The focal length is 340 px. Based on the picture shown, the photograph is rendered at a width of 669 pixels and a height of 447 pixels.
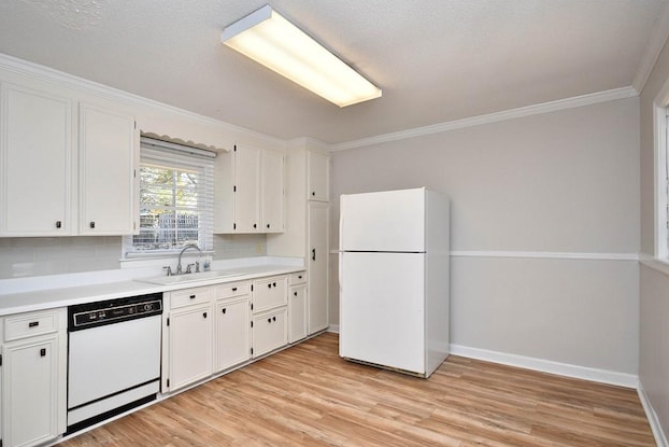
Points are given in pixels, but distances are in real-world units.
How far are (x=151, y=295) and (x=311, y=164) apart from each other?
2397 millimetres

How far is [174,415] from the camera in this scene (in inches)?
97.3

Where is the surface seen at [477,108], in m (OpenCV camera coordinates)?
(1.38, -1.11, 3.25)

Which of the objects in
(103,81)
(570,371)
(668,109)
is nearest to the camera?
(668,109)

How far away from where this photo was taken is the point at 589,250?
9.83 ft

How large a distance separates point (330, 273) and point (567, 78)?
127 inches

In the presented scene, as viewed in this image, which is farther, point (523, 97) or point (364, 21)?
point (523, 97)

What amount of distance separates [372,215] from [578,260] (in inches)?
74.6

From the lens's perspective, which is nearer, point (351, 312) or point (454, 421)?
point (454, 421)

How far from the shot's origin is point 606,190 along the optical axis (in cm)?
294

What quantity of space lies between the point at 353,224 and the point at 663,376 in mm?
2460

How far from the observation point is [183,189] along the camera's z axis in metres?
3.54

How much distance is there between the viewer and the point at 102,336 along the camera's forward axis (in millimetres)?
2332

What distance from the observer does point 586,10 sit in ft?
5.97

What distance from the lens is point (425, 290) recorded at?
302 cm

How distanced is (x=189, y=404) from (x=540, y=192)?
3.60 m

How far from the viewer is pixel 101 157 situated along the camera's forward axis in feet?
8.59

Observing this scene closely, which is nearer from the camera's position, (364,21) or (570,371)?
(364,21)

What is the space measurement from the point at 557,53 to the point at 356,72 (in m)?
1.35

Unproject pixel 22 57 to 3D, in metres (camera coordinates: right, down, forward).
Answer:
(-2.04, -1.08, 2.20)

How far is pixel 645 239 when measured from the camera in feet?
8.42

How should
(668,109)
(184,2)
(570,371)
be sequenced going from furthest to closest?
(570,371) > (668,109) > (184,2)

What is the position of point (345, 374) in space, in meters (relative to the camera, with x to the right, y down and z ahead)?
(0.11, 1.42, 3.18)
